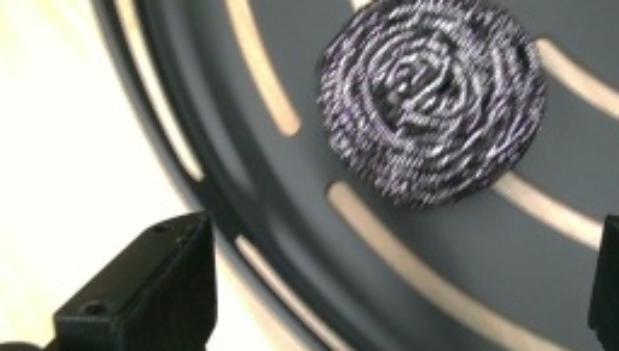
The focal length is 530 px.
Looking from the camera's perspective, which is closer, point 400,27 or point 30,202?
point 400,27

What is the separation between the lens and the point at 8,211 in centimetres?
19.0

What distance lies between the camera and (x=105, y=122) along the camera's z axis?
0.616ft

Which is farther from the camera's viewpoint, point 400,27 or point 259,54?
point 259,54

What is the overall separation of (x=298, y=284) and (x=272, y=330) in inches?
0.70

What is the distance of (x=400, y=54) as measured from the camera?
0.137m

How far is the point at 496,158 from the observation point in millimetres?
132

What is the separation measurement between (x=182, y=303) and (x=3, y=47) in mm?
159

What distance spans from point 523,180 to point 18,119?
174mm

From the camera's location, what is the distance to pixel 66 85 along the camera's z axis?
0.628ft

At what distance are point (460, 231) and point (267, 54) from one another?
0.087 m

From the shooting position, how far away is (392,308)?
16.4 cm

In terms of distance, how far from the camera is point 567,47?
16.5 cm

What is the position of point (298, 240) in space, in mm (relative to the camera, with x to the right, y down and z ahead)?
(-3, 21, 171)

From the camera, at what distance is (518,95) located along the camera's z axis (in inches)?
5.23

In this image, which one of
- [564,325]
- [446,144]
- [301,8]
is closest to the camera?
[446,144]

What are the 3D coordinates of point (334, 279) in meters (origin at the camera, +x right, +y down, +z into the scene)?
(0.008, 0.033, 0.167)
